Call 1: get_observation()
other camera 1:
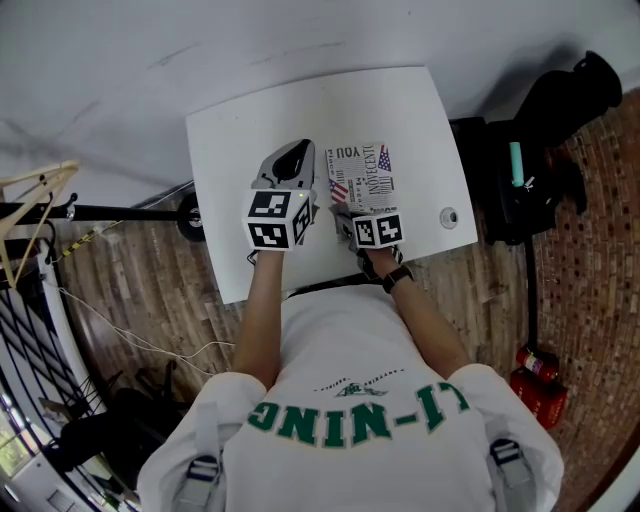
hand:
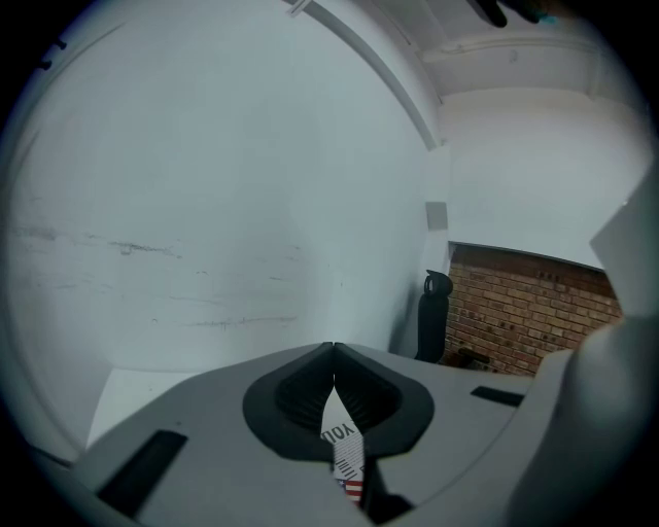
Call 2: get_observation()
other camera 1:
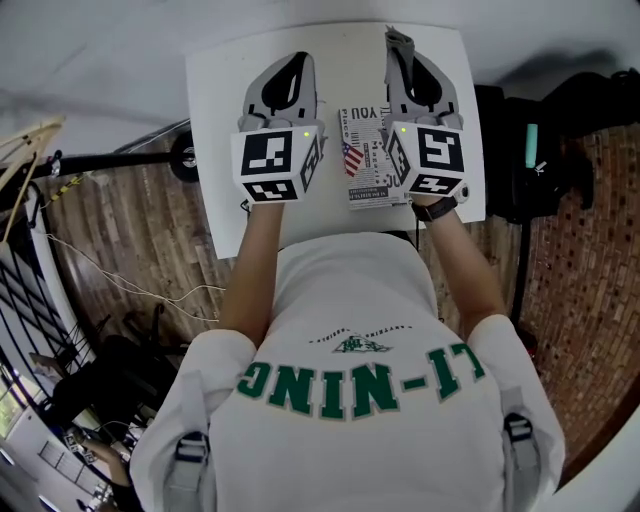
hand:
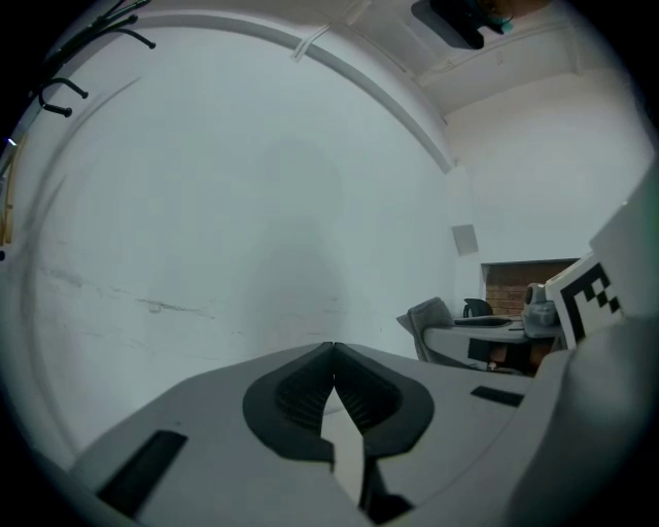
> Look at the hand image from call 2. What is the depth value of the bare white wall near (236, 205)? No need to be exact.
The scene depth at the bare white wall near (236, 205) is 28cm.
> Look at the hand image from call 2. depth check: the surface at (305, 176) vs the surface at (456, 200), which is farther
Of the surface at (305, 176) and the surface at (456, 200), the more distant from the viewpoint is the surface at (456, 200).
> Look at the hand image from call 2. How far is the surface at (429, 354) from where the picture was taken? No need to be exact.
The distance from the camera to the surface at (429, 354) is 15cm.
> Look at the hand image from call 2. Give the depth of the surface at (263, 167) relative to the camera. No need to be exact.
The surface at (263, 167) sits 31cm from the camera.
